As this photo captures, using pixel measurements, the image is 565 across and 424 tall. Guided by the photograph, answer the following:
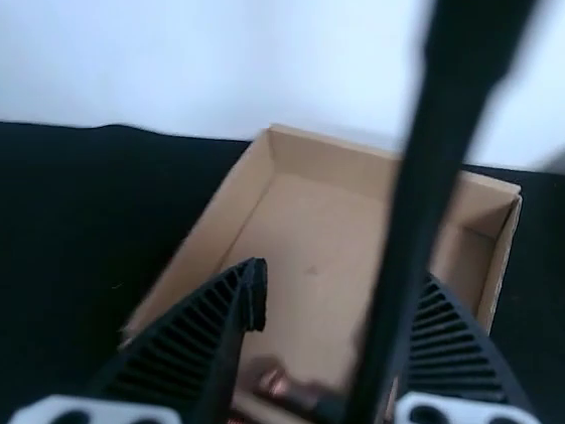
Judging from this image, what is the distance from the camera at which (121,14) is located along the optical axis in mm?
284

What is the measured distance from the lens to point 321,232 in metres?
0.299

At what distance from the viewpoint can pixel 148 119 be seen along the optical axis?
0.362 meters

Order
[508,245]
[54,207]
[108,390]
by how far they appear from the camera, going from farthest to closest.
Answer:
[54,207] → [508,245] → [108,390]

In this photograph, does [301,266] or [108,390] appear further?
[301,266]

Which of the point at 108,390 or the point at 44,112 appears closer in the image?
the point at 108,390

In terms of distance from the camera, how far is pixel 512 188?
0.247 m

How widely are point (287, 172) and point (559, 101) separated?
6.83 inches

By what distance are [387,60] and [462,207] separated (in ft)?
0.323

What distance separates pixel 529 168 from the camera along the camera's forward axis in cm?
31.3

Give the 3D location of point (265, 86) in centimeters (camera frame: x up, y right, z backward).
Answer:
(8.6, -1.2, -30.9)

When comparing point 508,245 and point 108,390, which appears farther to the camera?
point 508,245

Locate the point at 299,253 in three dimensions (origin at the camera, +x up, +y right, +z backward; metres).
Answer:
(-0.026, 0.011, -0.292)

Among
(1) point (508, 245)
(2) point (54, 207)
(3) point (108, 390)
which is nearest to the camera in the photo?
(3) point (108, 390)

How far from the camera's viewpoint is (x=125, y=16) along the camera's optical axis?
28.5 centimetres

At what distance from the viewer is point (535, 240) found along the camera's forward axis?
0.275m

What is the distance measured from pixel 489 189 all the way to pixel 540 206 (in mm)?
57

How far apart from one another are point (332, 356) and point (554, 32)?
0.208 m

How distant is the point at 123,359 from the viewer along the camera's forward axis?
0.300ft

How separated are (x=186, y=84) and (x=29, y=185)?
0.151m

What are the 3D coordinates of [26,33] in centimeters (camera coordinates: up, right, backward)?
(12.3, -17.6, -31.3)

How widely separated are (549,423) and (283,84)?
0.788 feet

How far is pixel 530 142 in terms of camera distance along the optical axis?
11.66 inches
